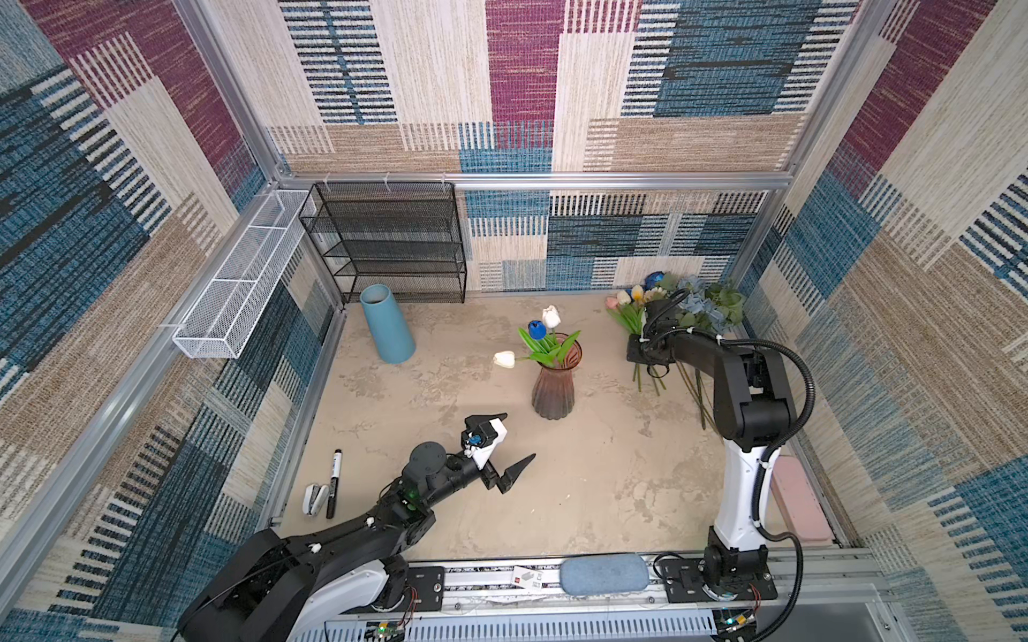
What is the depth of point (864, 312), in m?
0.786
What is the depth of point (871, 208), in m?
0.764
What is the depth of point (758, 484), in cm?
61.3
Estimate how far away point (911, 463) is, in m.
0.698
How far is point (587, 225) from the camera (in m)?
1.113
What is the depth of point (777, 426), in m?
0.583
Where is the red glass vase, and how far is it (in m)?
(552, 397), 1.029 m
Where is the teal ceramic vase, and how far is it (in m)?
(396, 344), 1.050 m
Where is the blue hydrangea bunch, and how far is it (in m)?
(703, 304), 1.083 m
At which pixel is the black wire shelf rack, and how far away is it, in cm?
(402, 240), 112.7 cm
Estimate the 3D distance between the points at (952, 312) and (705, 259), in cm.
62.7
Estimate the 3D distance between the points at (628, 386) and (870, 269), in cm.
53.4
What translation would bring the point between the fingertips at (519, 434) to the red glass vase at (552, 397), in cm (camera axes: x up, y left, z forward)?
3.1, -8.4, 25.0
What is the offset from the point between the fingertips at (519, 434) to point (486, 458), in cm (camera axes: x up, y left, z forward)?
-1.8, 5.6, -9.2
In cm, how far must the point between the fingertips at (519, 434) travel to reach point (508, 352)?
15.9
